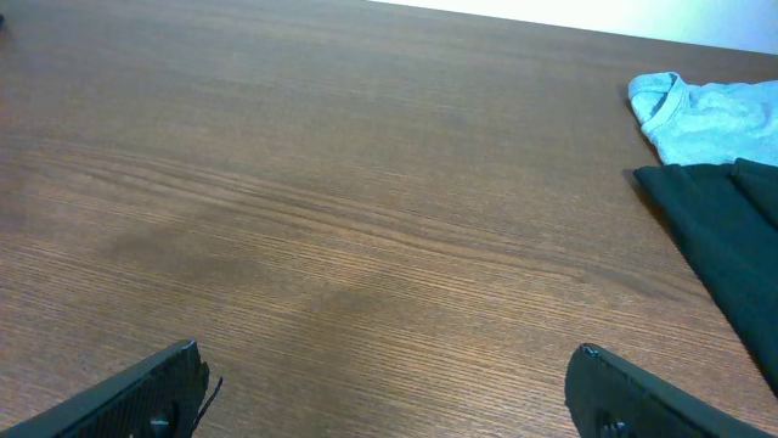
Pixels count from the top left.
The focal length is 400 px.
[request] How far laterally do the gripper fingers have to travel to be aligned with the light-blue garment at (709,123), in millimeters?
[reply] Right 308 mm
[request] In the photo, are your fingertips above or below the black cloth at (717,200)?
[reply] Below
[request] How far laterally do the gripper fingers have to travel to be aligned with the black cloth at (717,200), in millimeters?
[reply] Right 253 mm
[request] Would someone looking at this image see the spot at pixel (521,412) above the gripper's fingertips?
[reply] No
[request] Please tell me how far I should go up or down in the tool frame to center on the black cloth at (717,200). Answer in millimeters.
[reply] Down 41 mm
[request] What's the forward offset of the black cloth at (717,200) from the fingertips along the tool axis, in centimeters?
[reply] 20.8 cm
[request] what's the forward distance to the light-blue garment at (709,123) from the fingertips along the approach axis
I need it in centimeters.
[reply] 30.8 cm
